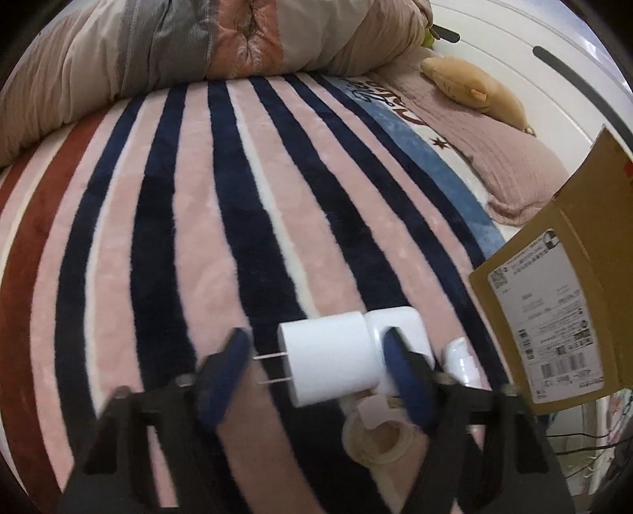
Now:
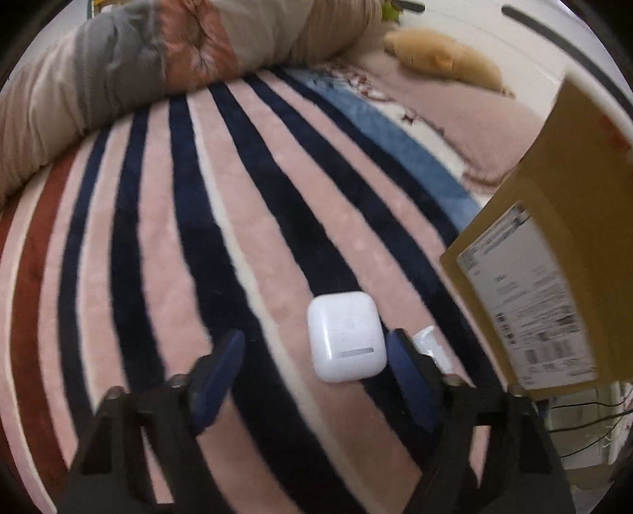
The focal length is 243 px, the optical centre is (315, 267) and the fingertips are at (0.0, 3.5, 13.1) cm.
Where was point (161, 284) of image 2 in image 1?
[196, 261]
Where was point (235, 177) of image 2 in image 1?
[283, 167]
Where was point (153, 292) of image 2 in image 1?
[186, 269]
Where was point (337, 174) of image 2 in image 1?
[381, 183]
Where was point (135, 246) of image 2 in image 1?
[168, 217]
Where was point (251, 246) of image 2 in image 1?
[300, 236]
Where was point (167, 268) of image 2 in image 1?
[205, 245]
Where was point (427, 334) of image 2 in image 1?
[458, 344]
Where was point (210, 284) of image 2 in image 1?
[254, 269]
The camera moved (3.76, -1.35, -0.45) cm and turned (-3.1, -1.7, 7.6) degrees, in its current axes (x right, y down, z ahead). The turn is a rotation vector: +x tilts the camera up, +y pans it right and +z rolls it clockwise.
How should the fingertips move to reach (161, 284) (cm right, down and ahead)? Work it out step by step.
Same point in image 1: (196, 261)
Lens distortion: too large to triangulate
Depth: about 14.6 cm
Right of the camera: about -10.9 cm
Down from the camera: about 1.1 cm
Offset = (right, down, depth) - fingertips = (-10.9, 1.1, 14.6) - (0.0, 3.5, 13.1) = (-10.9, -2.4, 1.5) cm
Between the fingers? no
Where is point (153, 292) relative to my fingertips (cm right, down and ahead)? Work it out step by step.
Same point in image 1: (186, 269)
Lens distortion: too large to triangulate
Depth: about 14.2 cm
Right of the camera: about -11.4 cm
Down from the camera: about 1.7 cm
Offset = (right, down, depth) - fingertips = (-11.4, 1.7, 14.2) - (0.0, 3.5, 13.1) = (-11.4, -1.8, 1.1) cm
Between the fingers? no
